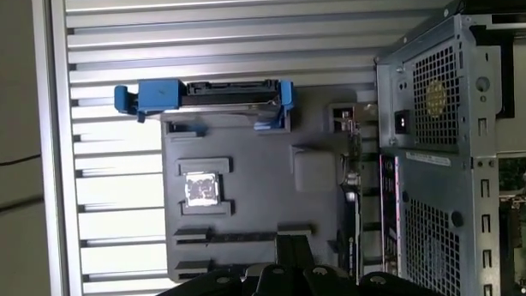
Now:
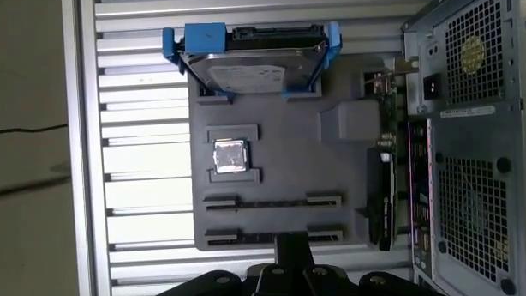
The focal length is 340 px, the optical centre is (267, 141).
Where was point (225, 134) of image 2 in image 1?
[197, 167]
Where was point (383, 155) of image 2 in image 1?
[348, 195]
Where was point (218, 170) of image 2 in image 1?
[190, 203]
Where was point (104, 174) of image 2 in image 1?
[78, 205]
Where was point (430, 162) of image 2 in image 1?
[398, 199]
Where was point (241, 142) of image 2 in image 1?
[212, 176]
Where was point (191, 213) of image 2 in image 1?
[164, 243]
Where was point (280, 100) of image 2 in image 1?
[251, 134]
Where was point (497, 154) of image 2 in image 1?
[452, 207]
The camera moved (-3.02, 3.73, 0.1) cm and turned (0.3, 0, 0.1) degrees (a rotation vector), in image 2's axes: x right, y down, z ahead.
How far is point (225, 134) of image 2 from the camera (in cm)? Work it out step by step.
In image 1: (197, 167)
Lens distortion: small
Corrected for the turn = (197, 167) rotated by (-0.3, 0, -0.1) degrees = (197, 169)
Parallax in y = 169 - 134 = 35 px
Pixels from centre = 169 - 141 = 28 px
Depth = (focal length * move down - pixels from centre * move ahead) / parallax = (340 * 3.73 - 28 * 0.1) / 35 = (1268.2 - 2.8) / 35 = 1265.4 / 35 = 36.2 cm
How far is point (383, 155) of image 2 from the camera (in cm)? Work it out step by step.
In image 1: (348, 195)
Lens distortion: small
Corrected for the turn = (348, 195) rotated by (-0.3, 0, -0.1) degrees = (348, 197)
Parallax in y = 197 - 155 = 42 px
Pixels from centre = 197 - 141 = 56 px
Depth = (focal length * move down - pixels from centre * move ahead) / parallax = (340 * 3.73 - 56 * 0.1) / 42 = (1268.2 - 5.6) / 42 = 1262.6 / 42 = 30.1 cm
